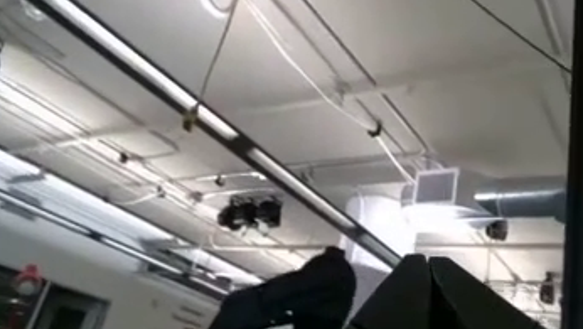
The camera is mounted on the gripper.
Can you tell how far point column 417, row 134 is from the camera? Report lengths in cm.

Around 374.4cm.

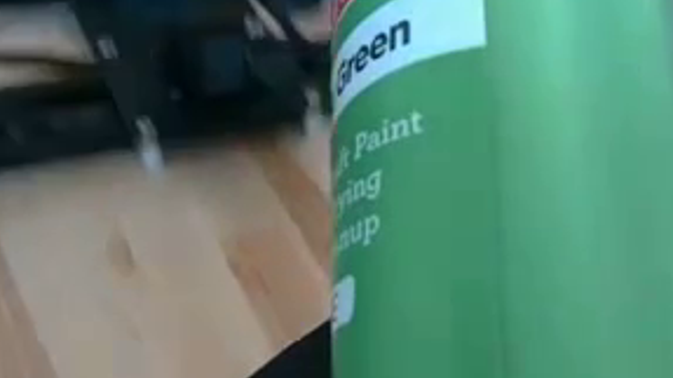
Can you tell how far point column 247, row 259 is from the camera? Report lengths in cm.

Around 42.2cm.

